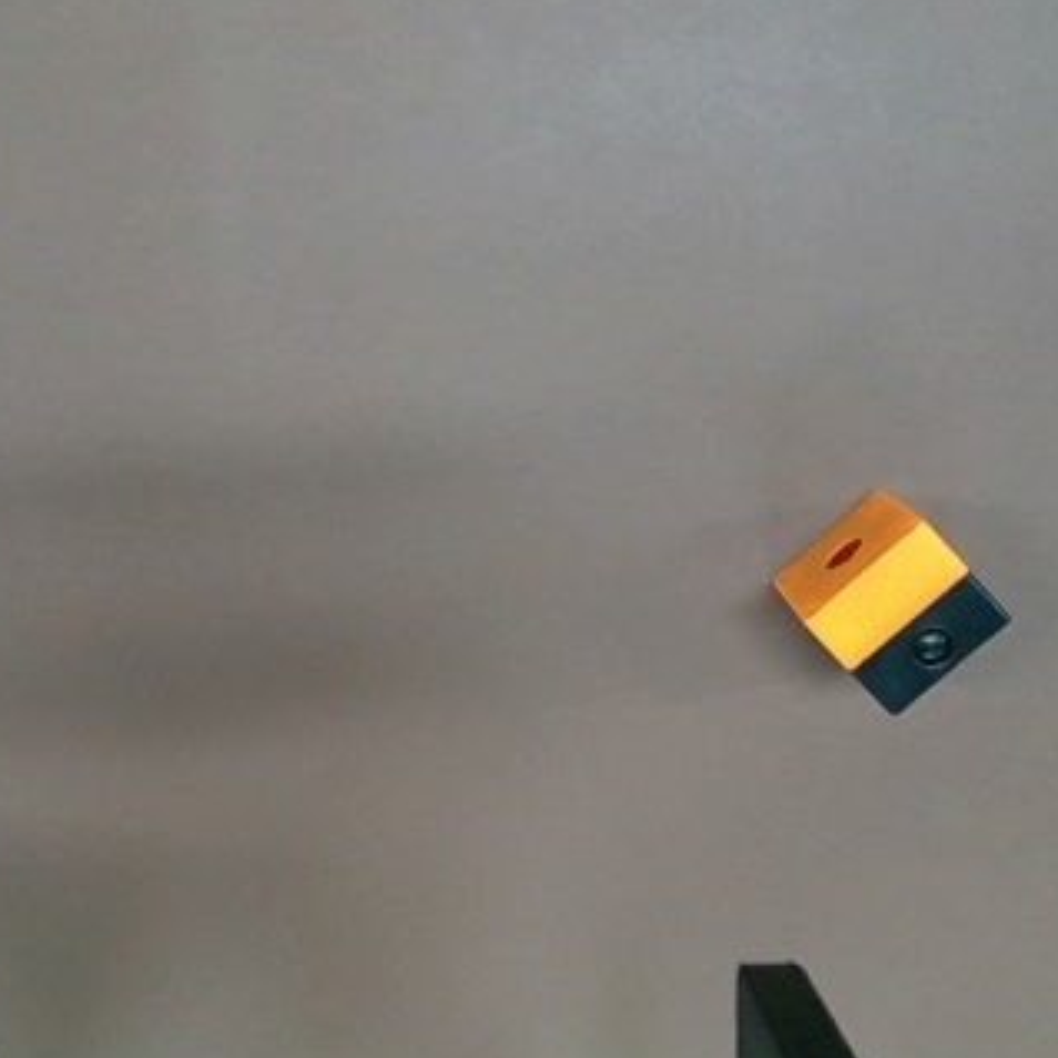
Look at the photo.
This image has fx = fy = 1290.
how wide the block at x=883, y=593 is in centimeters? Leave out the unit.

9.0

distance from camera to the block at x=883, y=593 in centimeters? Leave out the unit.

58.5

